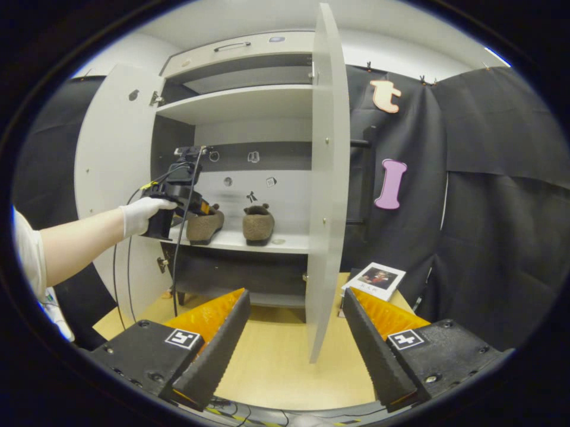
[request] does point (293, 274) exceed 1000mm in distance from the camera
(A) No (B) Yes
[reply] A
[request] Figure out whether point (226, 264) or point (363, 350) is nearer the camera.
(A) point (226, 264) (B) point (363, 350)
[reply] B
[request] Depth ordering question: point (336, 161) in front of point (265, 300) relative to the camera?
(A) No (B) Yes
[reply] B
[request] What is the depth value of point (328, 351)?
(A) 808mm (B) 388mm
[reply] B
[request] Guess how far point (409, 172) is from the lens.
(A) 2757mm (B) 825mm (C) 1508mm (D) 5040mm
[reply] B
